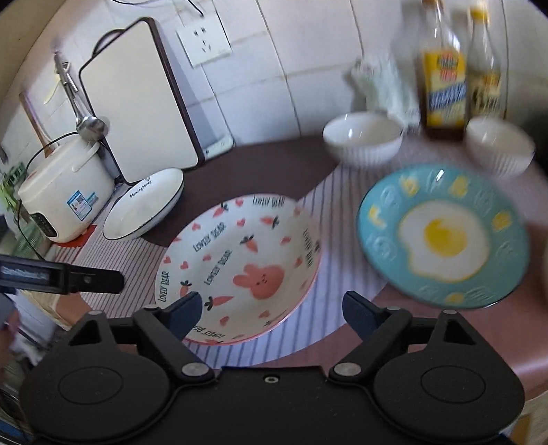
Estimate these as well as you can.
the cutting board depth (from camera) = 435 mm
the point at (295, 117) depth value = 465 mm
